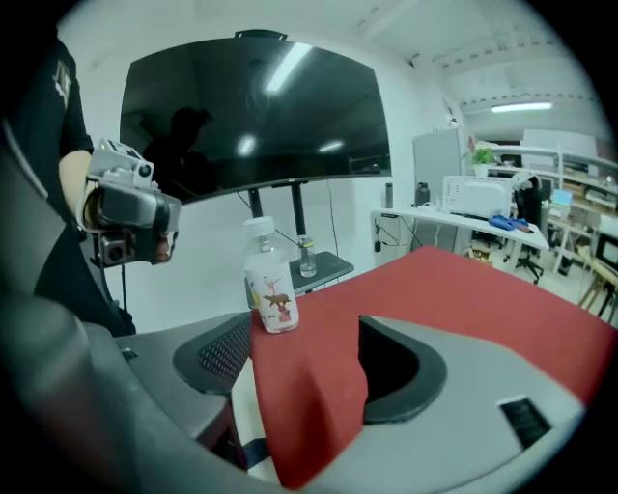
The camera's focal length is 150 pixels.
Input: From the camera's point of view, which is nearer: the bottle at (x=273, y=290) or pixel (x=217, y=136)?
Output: the bottle at (x=273, y=290)
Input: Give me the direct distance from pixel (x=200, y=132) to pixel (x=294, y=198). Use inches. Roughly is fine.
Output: approx. 19 inches
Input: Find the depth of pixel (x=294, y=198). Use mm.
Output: approx. 694 millimetres
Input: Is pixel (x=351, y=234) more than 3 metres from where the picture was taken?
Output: no
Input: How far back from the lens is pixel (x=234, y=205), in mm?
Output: approx. 843 millimetres
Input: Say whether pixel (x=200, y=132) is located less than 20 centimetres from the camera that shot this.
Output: no
